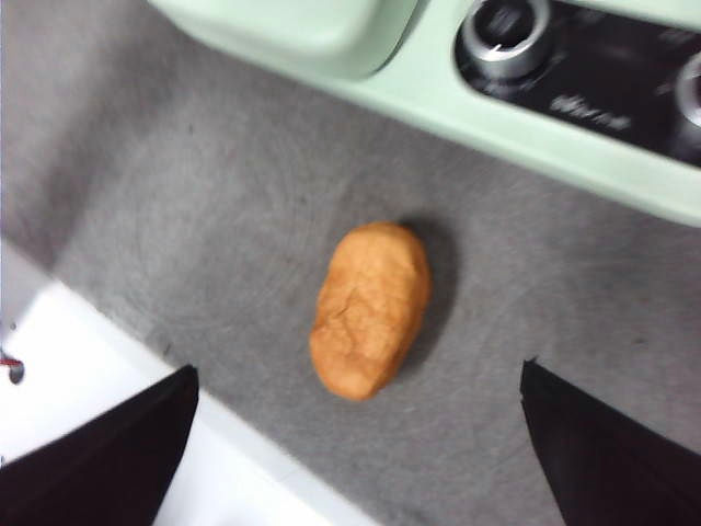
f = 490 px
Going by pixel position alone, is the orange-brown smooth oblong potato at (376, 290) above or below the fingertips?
Above
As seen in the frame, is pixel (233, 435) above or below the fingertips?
Below
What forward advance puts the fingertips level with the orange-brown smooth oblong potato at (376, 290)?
11 centimetres
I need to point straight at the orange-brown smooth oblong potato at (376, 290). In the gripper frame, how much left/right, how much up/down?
Right by 1 centimetre / down by 3 centimetres
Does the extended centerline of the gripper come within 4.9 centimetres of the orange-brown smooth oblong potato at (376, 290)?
Yes
